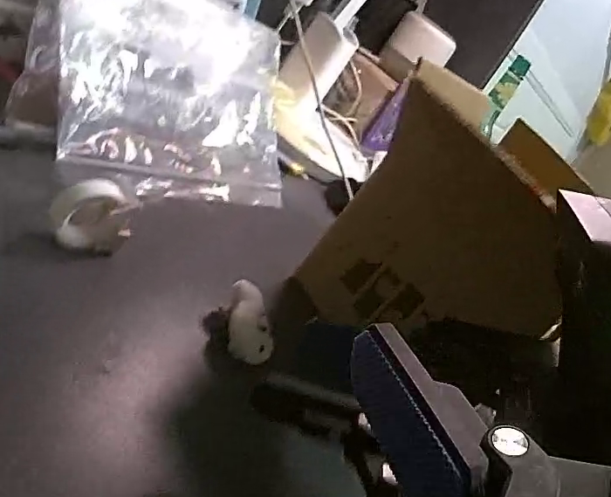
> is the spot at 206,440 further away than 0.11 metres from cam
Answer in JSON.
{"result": true}
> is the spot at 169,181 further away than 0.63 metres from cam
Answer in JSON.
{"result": false}
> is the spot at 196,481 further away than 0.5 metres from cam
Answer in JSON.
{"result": false}
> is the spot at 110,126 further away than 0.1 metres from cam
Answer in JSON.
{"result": true}
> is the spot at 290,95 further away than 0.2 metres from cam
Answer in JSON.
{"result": true}
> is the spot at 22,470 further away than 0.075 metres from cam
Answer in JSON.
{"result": true}
